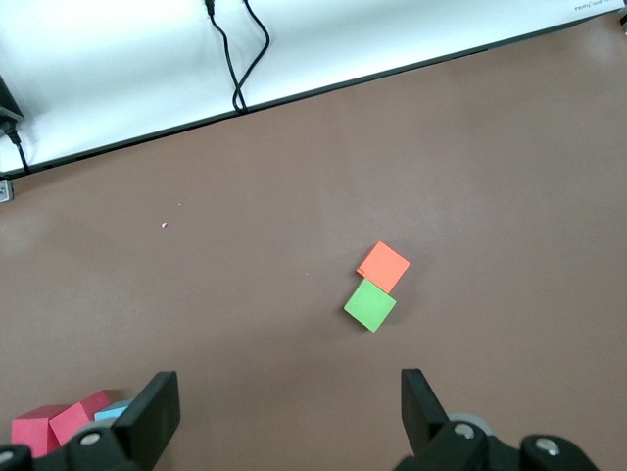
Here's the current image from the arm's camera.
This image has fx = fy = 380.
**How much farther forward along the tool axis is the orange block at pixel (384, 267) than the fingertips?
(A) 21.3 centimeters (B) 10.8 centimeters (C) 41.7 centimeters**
(C)

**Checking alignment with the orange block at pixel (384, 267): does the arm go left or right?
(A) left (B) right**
(B)

